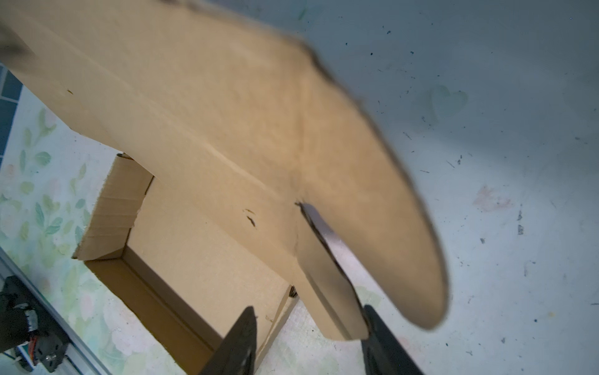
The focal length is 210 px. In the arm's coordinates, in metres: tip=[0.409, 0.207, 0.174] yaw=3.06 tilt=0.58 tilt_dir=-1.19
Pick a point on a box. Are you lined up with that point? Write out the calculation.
Box: pixel (182, 274)
Where the gripper would land: (340, 248)
Offset right in the image ≈ -0.231 m
Offset up in the image ≈ -0.047 m
Image right, in the arm's axes = (cos(yaw), sin(yaw)) = (cos(3.06), sin(3.06)) = (-0.997, 0.082)
Image up, in the arm's axes = (-sin(yaw), cos(yaw)) = (-0.082, -0.997)
Move = offset right * image right + offset up * image up = -0.231 * (-0.997, 0.082) + (-0.047) * (-0.082, -0.997) = (0.234, 0.028) m
Goal = tip + move = (0.409, 0.207) + (0.234, 0.028) = (0.643, 0.235) m
Length of the move = sqrt(0.234^2 + 0.028^2) = 0.236 m
Lined up (within 0.02 m)? 0.236 >= 0.02, so no
